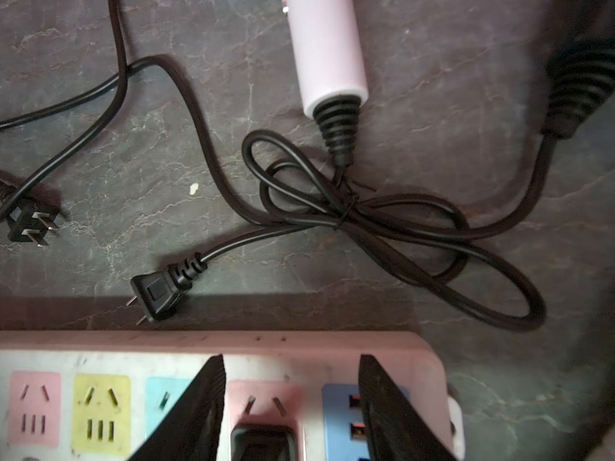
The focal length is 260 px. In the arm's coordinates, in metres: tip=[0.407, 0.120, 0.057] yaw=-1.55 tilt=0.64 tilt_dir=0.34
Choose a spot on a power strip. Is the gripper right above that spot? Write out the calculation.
Power strip: pixel (43, 396)
Spot straight below the gripper: (301, 358)
Gap right in the image ~ -0.136 m
Gap up in the image ~ -0.027 m
Image right, in the arm's axes = (cos(yaw), sin(yaw)) = (cos(-1.55), sin(-1.55)) = (0.021, -1.000)
Image up, in the arm's axes = (-sin(yaw), cos(yaw)) = (1.000, 0.021)
Move = gap right * image right + gap up * image up = -0.136 * (0.021, -1.000) + (-0.027) * (1.000, 0.021) = (-0.030, 0.135) m
Goal = tip + move = (0.407, 0.120) + (-0.030, 0.135) = (0.377, 0.255) m
Length of the move = sqrt((-0.030)**2 + 0.135**2) = 0.138 m
Lined up (within 0.02 m)? 0.138 >= 0.02, so no
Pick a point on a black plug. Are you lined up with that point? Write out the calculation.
Black plug: pixel (30, 219)
Spot straight below the gripper: (301, 358)
Gap right in the image ~ -0.183 m
Gap up in the image ~ 0.063 m
Image right, in the arm's axes = (cos(yaw), sin(yaw)) = (cos(-1.55), sin(-1.55)) = (0.021, -1.000)
Image up, in the arm's axes = (-sin(yaw), cos(yaw)) = (1.000, 0.021)
Move = gap right * image right + gap up * image up = -0.183 * (0.021, -1.000) + 0.063 * (1.000, 0.021) = (0.059, 0.184) m
Goal = tip + move = (0.407, 0.120) + (0.059, 0.184) = (0.466, 0.304) m
Length of the move = sqrt(0.059**2 + 0.184**2) = 0.193 m
Lined up (within 0.02 m)? 0.193 >= 0.02, so no
